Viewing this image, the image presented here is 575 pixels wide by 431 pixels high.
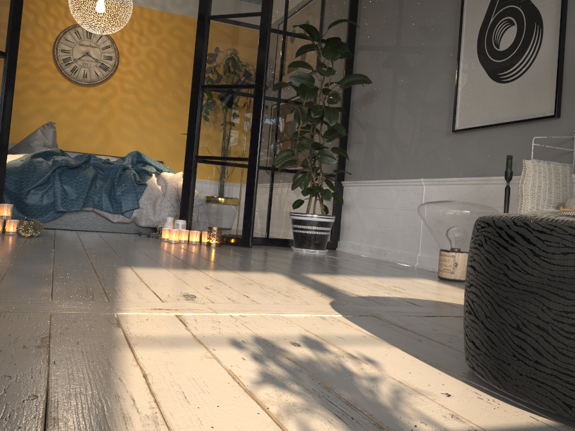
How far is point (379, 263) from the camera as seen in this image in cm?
394

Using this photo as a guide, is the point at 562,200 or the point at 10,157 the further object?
the point at 10,157

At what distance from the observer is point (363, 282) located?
2683mm

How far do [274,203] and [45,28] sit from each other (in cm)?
377

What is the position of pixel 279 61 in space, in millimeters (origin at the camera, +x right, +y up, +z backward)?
(-70, 1282, -4686)

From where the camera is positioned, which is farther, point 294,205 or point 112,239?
point 294,205

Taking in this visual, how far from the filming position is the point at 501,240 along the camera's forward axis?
1.06 meters

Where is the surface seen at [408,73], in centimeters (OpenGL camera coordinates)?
(89, 104, -413)

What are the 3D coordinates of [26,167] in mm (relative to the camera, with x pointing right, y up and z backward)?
(-2047, 374, -4439)

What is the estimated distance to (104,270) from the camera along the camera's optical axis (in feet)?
7.79

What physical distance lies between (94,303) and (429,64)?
303 cm

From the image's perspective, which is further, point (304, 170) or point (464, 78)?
point (304, 170)

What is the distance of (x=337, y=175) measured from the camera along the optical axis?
194 inches

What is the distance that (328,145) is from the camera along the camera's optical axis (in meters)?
4.89

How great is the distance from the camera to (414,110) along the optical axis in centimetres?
403

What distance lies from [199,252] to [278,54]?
1976mm

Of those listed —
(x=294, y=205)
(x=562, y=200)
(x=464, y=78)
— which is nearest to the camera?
(x=562, y=200)

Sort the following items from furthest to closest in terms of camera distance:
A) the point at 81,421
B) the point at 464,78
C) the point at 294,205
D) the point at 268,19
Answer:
1. the point at 294,205
2. the point at 268,19
3. the point at 464,78
4. the point at 81,421

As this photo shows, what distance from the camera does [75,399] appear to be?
2.88 ft

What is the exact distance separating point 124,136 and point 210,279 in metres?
4.91

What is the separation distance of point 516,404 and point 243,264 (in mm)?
2146

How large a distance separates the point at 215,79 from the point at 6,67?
146cm

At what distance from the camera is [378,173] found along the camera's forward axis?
4436 mm
